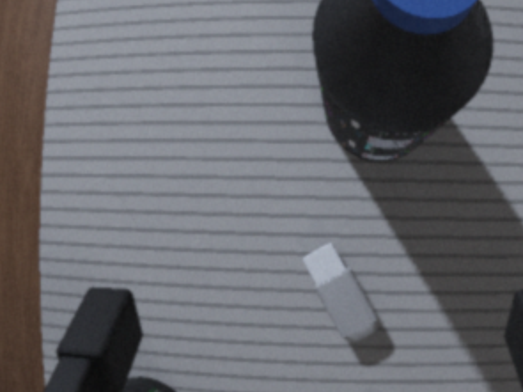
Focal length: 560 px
> How far apart, point to point, are the plug seen at x=341, y=295 and the bottle seen at x=398, y=62 in inches?
Roughly 7.0 inches.
> How far apart, point to point, are the spot at pixel x=14, y=25 and the spot at pixel x=52, y=181 in inches?
Roughly 33.9 inches.
> How far apart, point to point, are the spot at pixel x=8, y=30 and the spot at pixel x=403, y=256 in inches?
Roughly 40.5 inches.
> How far apart, point to point, are the spot at pixel x=190, y=140 and the spot at pixel x=325, y=124 in inches?
Roughly 3.3 inches.
> Does the plug seen at x=341, y=295 fall at a range of less than 20 inches from the camera?
Yes.
> Give me the depth of the spot at pixel x=403, y=256. I need it in inches.
Roughly 12.7 inches.
> Estimate how far from the lens the bottle seen at x=398, y=62 is. I need it in inches.
Roughly 6.3 inches.
